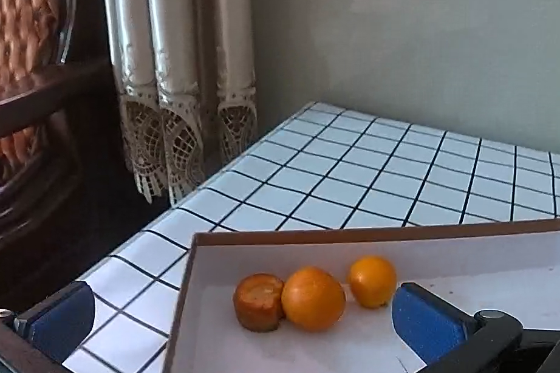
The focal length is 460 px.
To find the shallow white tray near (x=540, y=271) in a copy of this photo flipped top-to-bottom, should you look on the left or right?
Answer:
right
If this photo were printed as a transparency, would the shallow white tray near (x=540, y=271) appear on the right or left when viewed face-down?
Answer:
left
